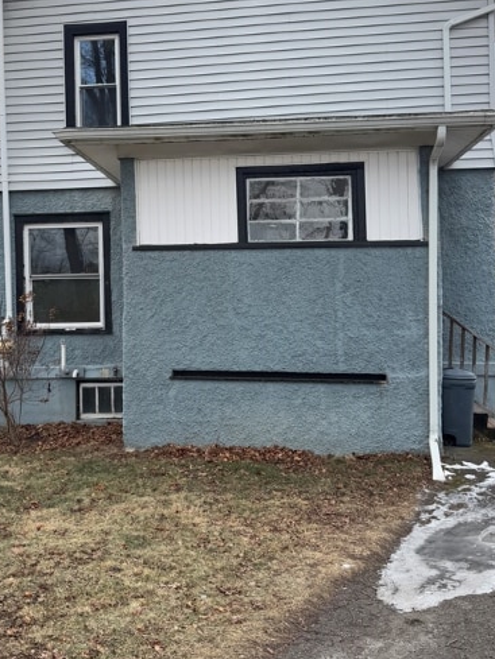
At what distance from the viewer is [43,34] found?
32.1ft

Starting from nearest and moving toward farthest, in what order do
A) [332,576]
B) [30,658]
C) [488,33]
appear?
[30,658]
[332,576]
[488,33]

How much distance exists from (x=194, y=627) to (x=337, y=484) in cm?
309

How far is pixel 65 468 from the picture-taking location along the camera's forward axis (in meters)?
7.34

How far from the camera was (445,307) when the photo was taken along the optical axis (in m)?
9.68

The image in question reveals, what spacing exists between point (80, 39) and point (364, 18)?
3.91m

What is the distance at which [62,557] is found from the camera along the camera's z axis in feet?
15.6

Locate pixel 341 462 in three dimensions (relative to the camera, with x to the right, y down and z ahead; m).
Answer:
(0.95, 1.36, 7.39)

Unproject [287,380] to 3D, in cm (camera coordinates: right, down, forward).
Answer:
(42, 54, 766)

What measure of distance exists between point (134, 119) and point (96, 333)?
119 inches

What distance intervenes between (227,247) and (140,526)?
331 cm

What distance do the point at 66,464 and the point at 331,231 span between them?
12.4 feet

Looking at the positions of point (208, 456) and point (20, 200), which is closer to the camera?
point (208, 456)

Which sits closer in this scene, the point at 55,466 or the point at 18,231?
the point at 55,466

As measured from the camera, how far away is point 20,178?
9.84 metres

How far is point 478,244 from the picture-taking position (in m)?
9.64

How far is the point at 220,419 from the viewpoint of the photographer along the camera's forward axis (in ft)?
25.5

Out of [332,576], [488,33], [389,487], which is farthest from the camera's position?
[488,33]

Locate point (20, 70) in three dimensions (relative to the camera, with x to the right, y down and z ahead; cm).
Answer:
(-319, -365, 981)

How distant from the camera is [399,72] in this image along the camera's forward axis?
9503 millimetres

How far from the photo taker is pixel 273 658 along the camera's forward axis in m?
3.52

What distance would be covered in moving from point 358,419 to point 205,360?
1723mm

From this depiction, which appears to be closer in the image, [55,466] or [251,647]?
[251,647]
